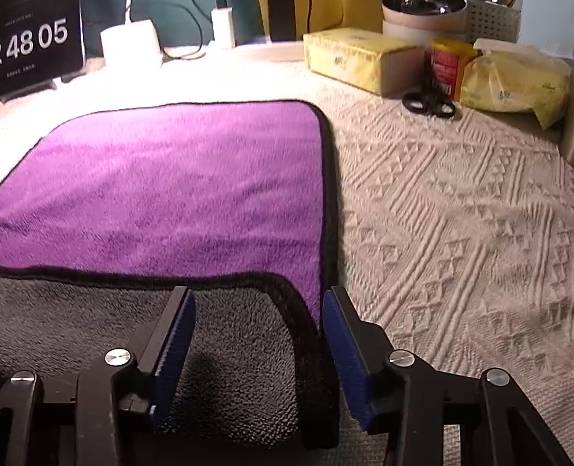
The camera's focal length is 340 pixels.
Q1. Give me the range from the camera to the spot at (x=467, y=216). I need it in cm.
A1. 19.6 cm

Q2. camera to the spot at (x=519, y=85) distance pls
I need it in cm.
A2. 25.5 cm

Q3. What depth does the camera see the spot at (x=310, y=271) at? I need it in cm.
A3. 16.6 cm

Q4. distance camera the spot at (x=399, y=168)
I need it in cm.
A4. 23.6 cm

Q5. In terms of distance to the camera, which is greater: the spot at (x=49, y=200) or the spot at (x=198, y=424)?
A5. The spot at (x=49, y=200)

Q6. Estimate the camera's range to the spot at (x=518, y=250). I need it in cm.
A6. 17.2 cm

